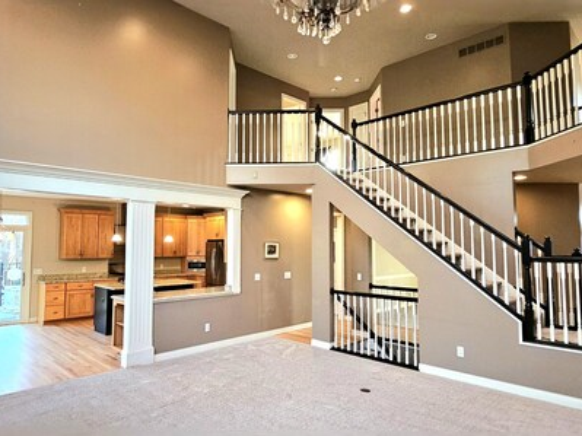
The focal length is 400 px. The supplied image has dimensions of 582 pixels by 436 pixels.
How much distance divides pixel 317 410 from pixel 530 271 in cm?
274

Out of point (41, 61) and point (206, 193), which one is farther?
point (206, 193)

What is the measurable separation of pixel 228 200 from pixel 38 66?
3.18m

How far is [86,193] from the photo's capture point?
4914mm

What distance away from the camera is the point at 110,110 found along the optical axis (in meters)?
5.15

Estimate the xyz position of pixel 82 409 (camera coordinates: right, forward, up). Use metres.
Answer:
(-2.07, 3.84, -1.89)

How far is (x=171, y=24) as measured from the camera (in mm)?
6002

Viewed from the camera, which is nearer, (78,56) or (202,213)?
(78,56)

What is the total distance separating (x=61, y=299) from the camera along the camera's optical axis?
8.15 m

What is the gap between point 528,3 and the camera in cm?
617

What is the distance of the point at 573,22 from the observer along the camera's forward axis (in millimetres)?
6733

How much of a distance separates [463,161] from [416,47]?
2.68 m

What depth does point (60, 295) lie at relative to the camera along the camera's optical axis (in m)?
8.13

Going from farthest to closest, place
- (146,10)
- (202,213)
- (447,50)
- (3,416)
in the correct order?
(202,213), (447,50), (146,10), (3,416)

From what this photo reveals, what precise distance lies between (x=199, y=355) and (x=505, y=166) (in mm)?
5102

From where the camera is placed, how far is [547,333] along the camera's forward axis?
492cm

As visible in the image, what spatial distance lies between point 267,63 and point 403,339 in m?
5.83

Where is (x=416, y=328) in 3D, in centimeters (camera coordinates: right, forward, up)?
(173, 572, -154)

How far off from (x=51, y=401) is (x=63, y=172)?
2554mm

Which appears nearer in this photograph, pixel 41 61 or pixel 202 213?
pixel 41 61

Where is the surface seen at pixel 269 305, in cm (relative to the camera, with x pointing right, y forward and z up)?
(-41, 718, -157)

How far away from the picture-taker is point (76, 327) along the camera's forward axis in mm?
7701

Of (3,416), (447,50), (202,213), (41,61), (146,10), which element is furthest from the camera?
(202,213)
